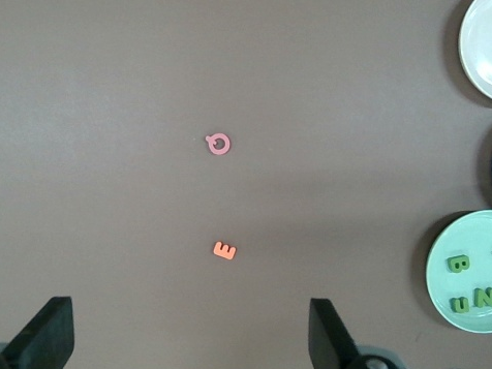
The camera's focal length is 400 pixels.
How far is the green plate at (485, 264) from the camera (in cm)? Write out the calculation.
Real size ≈ 19.5 cm
Edges: (484, 211), (484, 332)
Apparent size = 332 − 211 = 121 px
Depth = focal length × real size / apparent size = 400 × 19.5 / 121 = 64.5 cm
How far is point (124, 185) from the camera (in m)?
0.62
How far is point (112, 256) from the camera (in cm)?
62.5
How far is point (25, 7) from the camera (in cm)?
59.9
